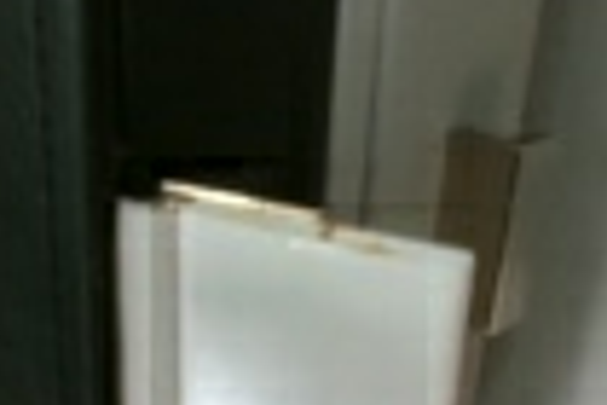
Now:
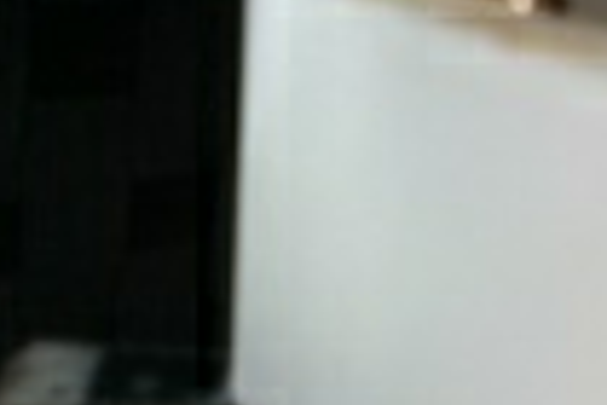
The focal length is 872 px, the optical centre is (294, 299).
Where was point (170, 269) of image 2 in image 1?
out of view
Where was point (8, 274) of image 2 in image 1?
out of view
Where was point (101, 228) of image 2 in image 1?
out of view
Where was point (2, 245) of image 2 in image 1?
out of view
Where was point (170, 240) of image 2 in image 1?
out of view
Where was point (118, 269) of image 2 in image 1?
out of view
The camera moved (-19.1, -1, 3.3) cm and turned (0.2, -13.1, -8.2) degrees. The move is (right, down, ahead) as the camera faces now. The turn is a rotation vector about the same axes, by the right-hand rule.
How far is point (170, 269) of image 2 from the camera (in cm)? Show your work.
Match in image 1: out of view, so can't triangulate
Depth by eye: about 31.8 cm
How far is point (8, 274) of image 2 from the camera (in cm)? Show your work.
Match in image 1: out of view, so can't triangulate
Depth by eye: about 28.3 cm
